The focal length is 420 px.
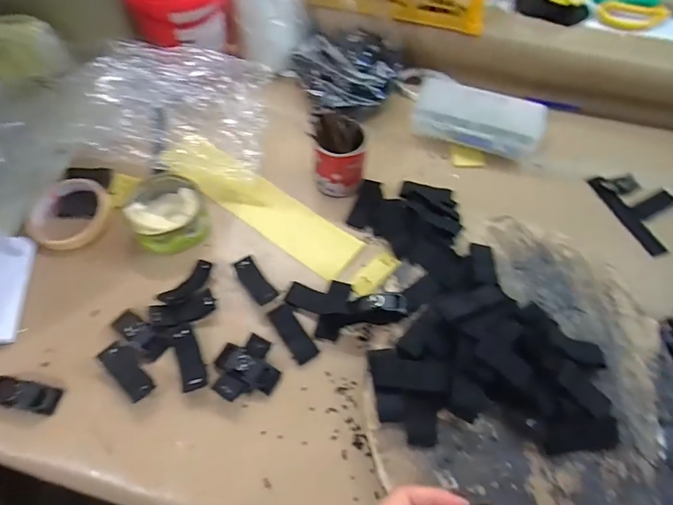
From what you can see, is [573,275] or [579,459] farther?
[573,275]

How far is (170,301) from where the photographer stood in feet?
1.388

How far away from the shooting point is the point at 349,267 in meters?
0.466

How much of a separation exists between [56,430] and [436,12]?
0.703 meters

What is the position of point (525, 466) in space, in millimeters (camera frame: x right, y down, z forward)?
(159, 181, 347)

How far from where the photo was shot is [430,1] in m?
0.628

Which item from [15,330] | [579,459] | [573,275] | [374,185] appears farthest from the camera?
[374,185]

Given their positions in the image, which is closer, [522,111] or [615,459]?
[615,459]

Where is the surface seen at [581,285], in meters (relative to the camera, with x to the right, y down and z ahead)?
(0.269, 0.037, 0.459)

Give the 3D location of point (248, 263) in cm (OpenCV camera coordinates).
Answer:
(-9.7, 1.3, 46.2)

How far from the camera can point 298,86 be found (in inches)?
23.90

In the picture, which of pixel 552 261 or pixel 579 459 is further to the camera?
pixel 552 261

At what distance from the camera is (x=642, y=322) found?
43.3 centimetres

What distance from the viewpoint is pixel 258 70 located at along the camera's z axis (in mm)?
565

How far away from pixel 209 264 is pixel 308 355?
0.485ft

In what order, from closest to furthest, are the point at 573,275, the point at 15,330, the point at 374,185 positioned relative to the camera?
the point at 15,330, the point at 573,275, the point at 374,185

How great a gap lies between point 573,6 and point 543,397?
638 millimetres

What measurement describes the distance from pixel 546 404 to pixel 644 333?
0.155 m

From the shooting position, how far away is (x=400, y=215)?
19.31 inches

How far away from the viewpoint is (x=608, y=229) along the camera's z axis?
509mm

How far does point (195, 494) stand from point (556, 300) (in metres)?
0.396

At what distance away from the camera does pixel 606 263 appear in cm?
47.9

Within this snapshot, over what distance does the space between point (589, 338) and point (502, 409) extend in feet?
0.411
